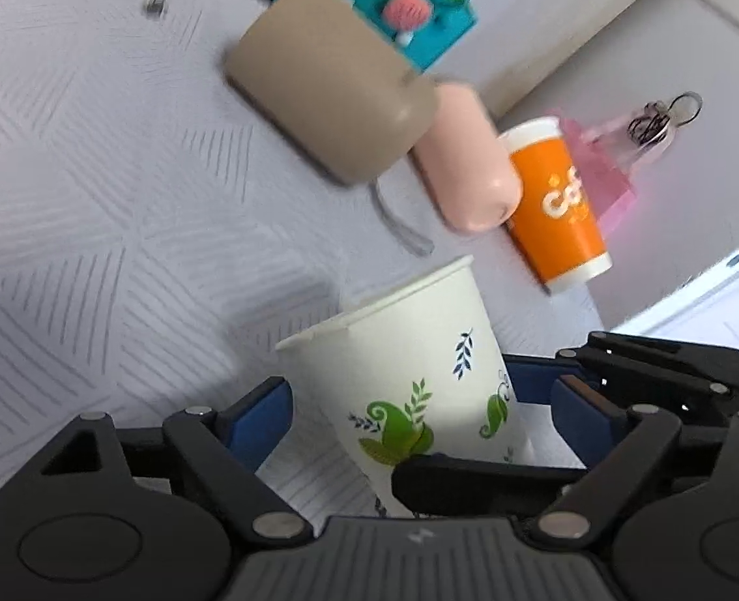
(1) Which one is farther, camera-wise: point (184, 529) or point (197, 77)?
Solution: Point (197, 77), it's more distant.
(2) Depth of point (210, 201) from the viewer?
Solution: Looks like 8.0 inches.
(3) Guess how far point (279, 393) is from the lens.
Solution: 5.3 inches or so.
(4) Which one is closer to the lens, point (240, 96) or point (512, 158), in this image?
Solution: Point (240, 96) is nearer.
